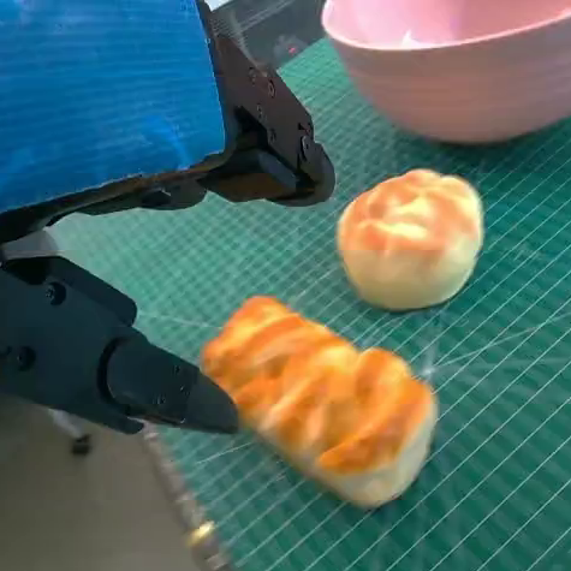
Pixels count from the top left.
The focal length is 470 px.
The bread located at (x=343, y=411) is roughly 5.5 centimetres across.
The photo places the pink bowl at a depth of 23.3 centimetres.
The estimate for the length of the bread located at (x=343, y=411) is 10.4 centimetres.
